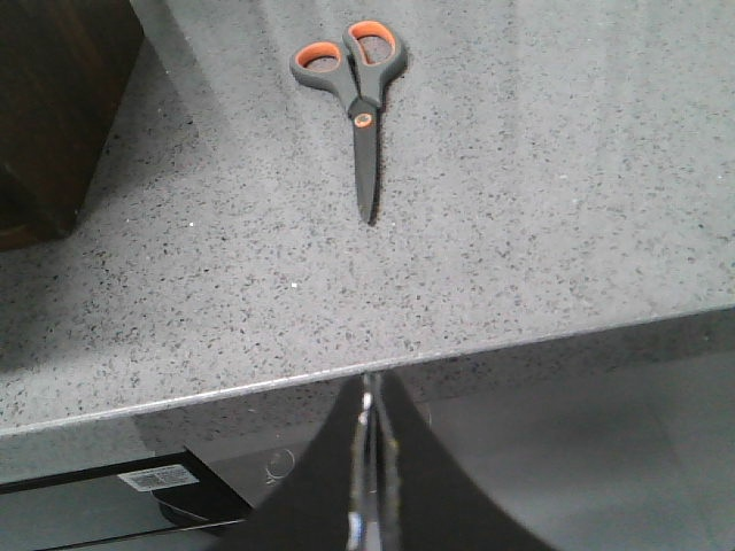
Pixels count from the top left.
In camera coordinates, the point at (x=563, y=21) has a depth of 38.0 cm.
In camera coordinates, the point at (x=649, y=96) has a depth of 31.2 cm.
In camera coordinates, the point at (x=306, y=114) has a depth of 37.0 cm.
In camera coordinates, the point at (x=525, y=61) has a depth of 35.9 cm.
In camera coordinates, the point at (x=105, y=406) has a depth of 25.1 cm.
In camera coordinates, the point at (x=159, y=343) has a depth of 26.8 cm.
